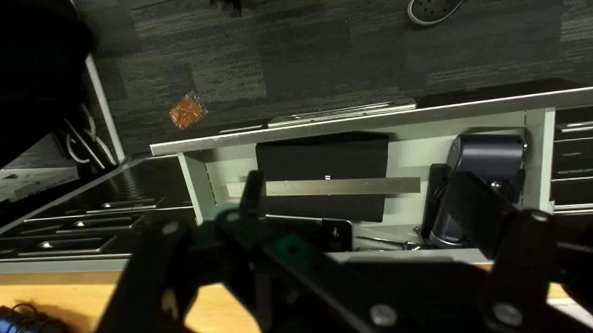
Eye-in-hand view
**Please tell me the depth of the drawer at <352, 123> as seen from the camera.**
roughly 19.6 in

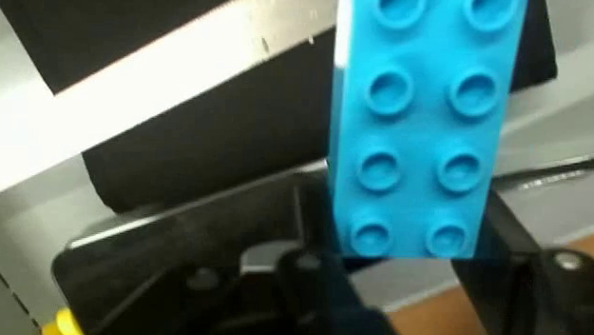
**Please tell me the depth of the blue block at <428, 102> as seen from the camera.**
roughly 5.6 in

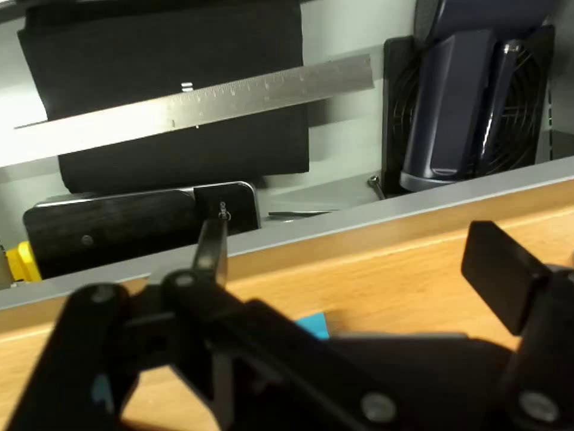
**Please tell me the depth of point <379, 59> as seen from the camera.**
roughly 15.6 in

